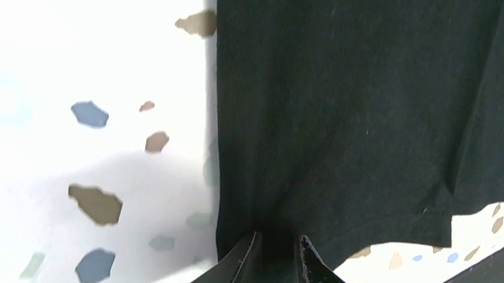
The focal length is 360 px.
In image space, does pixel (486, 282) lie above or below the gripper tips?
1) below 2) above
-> 1)
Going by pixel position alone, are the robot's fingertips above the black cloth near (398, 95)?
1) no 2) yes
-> 1)
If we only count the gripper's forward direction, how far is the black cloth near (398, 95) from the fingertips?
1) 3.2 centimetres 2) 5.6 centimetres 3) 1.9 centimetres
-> 2)
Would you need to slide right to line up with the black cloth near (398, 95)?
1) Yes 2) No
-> 1)
